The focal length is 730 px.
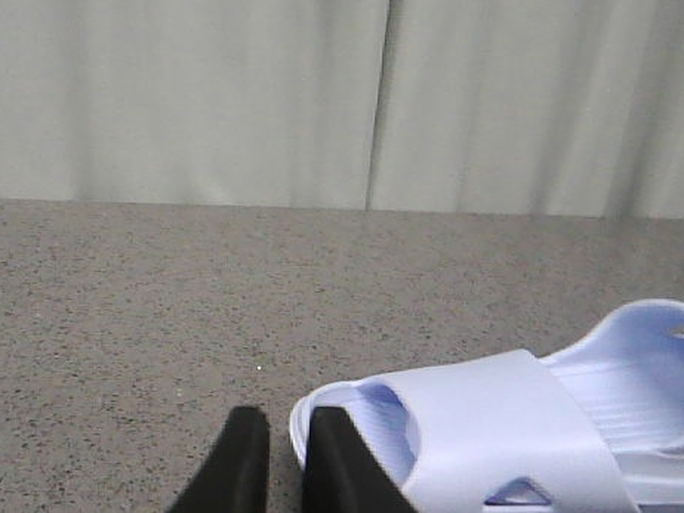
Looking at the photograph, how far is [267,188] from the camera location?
64.8 cm

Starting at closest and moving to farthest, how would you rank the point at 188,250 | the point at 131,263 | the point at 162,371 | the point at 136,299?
the point at 162,371, the point at 136,299, the point at 131,263, the point at 188,250

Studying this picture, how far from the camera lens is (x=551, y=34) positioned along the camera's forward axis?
0.676 m

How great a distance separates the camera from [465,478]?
0.296 meters

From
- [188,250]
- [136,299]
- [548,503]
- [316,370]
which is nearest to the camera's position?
[548,503]

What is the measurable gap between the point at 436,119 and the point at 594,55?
161 mm

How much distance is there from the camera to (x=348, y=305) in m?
0.504

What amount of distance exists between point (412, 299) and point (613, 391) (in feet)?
0.611

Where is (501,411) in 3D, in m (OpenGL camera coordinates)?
(0.068, -0.066, -0.319)

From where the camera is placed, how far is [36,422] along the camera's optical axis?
343mm

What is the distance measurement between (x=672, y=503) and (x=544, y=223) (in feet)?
1.427

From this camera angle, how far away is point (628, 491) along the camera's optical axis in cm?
30.9

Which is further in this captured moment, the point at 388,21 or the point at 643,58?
the point at 643,58

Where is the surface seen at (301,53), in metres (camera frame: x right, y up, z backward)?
(-0.034, 0.168, -0.604)

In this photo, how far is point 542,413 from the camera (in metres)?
0.320

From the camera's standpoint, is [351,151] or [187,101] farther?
[351,151]

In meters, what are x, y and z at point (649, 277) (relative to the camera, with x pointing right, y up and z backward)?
(0.258, -0.017, -0.640)

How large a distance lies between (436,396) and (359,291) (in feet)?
0.663

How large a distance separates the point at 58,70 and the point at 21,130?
0.184 feet

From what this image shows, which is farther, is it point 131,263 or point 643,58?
point 643,58

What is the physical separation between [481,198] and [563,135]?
96 millimetres

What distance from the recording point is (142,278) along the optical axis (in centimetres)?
48.9

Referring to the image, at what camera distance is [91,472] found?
320 millimetres
